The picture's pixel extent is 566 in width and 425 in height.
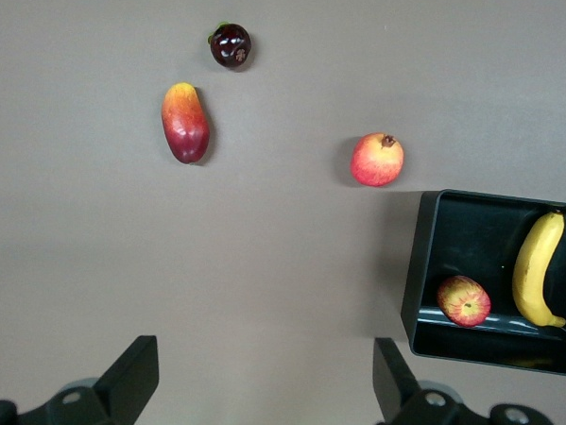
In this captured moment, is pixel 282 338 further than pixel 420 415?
Yes

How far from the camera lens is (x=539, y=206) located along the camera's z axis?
0.560m

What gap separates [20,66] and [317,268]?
0.596 metres

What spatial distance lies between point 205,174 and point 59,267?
0.320 meters

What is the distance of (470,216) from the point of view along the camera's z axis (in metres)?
0.585

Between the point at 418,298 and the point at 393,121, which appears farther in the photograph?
the point at 393,121

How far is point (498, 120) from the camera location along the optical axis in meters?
0.561

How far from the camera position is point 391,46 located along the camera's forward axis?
55.9 centimetres

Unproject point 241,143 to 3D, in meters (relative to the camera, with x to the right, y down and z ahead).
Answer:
(-0.067, -0.112, 0.597)

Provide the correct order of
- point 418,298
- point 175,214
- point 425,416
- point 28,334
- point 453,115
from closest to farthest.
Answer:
point 425,416 → point 418,298 → point 453,115 → point 175,214 → point 28,334

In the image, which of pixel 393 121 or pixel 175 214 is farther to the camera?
pixel 175 214

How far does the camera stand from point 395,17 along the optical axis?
1.816 ft

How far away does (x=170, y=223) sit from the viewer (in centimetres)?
62.6

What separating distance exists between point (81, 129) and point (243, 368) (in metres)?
0.498

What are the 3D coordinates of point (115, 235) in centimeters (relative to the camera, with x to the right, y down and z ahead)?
(-29.0, 4.0, 63.7)

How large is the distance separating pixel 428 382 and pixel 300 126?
478mm

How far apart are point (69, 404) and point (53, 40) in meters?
0.677

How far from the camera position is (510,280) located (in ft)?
1.955

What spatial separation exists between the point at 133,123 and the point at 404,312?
542 millimetres

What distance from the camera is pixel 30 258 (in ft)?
2.148

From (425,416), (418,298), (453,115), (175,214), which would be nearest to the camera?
(425,416)

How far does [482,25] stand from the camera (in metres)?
0.546

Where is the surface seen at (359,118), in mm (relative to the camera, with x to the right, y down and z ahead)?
(120, -148, 577)
